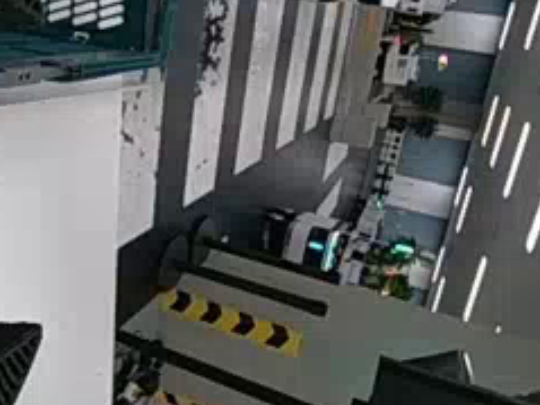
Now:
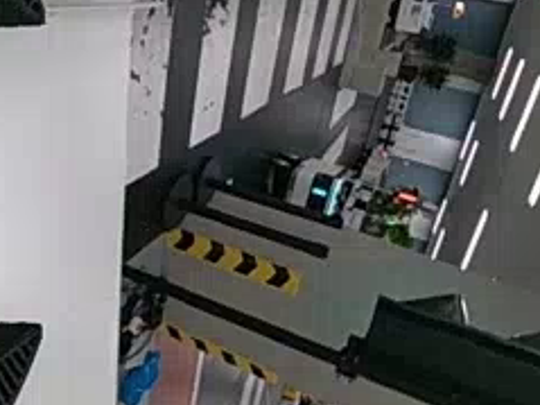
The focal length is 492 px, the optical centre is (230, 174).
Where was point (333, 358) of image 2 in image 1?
out of view
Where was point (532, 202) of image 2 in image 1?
[529, 249]
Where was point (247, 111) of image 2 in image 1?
[240, 168]
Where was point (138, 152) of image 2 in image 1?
[131, 214]
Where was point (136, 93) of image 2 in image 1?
[129, 155]
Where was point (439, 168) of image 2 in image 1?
[434, 216]
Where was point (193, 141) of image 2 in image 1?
[187, 200]
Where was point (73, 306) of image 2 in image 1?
[64, 387]
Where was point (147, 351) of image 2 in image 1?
out of view
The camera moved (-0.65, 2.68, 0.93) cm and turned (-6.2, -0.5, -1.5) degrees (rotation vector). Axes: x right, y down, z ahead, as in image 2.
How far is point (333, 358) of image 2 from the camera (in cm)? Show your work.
In image 1: out of view, so can't triangulate
Estimated depth ≈ 168.2 cm
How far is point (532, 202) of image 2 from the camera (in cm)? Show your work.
In image 1: (529, 249)
Lens distortion: small
Corrected for the turn = (529, 249) rotated by (6.2, 0.5, 1.5) degrees = (530, 203)
Parallax in x = 530 - 532 = -2 px, too small to triangulate
Estimated depth ≈ 586.7 cm
